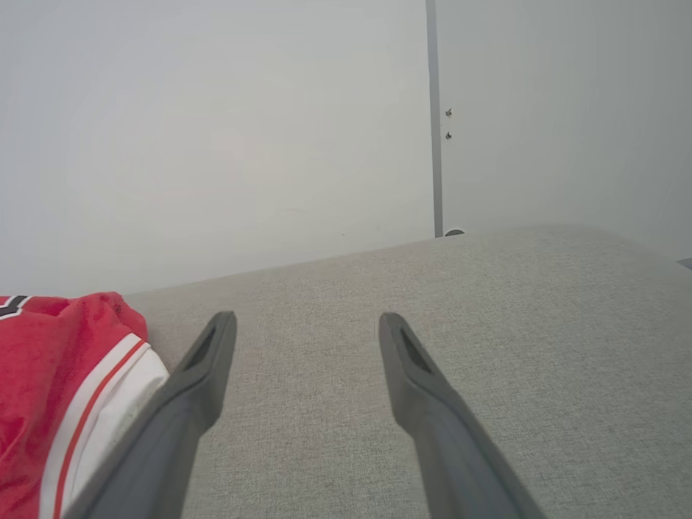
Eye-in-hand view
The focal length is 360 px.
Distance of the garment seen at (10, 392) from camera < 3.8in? Nope.
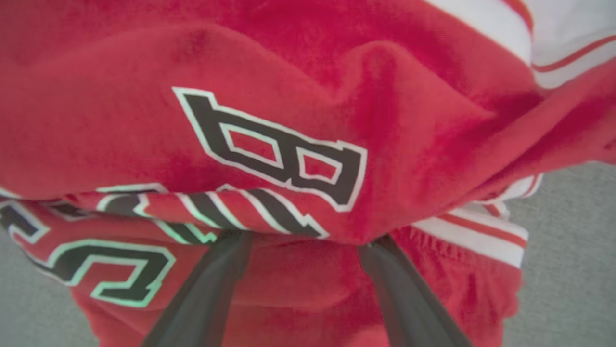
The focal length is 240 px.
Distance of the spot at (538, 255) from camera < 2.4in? Nope.
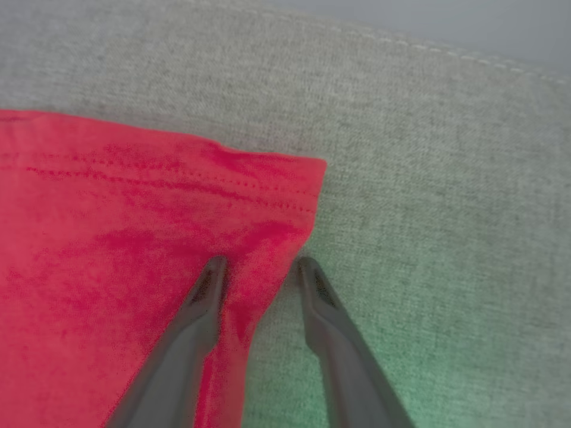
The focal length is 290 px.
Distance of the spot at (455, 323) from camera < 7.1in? Yep.
